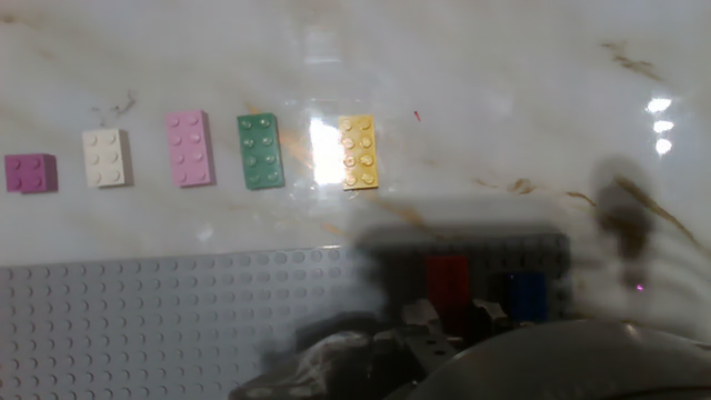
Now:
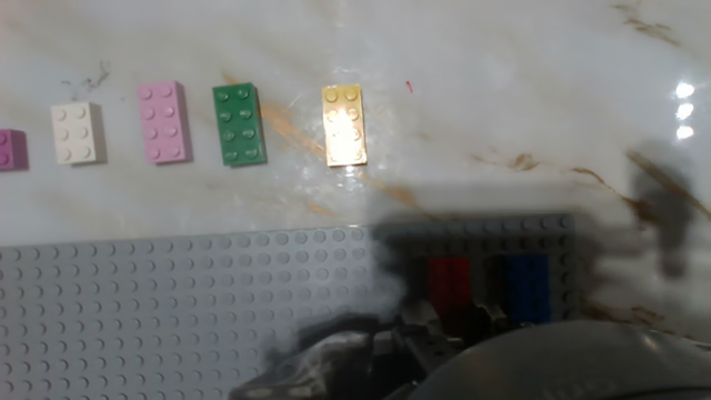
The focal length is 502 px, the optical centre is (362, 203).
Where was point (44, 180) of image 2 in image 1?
[73, 201]
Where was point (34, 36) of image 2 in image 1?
[66, 65]
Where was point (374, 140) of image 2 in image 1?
[385, 165]
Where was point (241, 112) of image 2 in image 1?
[263, 140]
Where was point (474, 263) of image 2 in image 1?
[477, 280]
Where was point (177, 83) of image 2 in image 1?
[202, 113]
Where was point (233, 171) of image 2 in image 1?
[254, 193]
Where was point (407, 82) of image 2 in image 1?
[415, 112]
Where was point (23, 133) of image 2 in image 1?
[54, 157]
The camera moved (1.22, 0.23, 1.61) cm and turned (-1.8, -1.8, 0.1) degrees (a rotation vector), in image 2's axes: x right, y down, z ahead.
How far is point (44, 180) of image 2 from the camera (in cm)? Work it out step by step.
Match in image 1: (73, 201)
Lens distortion: small
Corrected for the turn = (73, 201) rotated by (1.8, 1.8, -0.1) degrees = (93, 186)
Parallax in x = 93 - 44 = 49 px
Pixels from centre = 93 - 362 = -269 px
Depth = (focal length * move right - pixels from centre * move ahead) / parallax = (502 * 1.22 - (-269) * 1.61) / 49 = (612.44 - (-433.09)) / 49 = 1045.53 / 49 = 21.3 cm
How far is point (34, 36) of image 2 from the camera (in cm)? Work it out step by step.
Match in image 1: (66, 65)
Lens distortion: small
Corrected for the turn = (66, 65) rotated by (1.8, 1.8, -0.1) degrees = (84, 51)
Parallax in x = 84 - 34 = 50 px
Pixels from centre = 84 - 362 = -278 px
Depth = (focal length * move right - pixels from centre * move ahead) / parallax = (502 * 1.22 - (-278) * 1.61) / 50 = (612.44 - (-447.58)) / 50 = 1060.02 / 50 = 21.2 cm
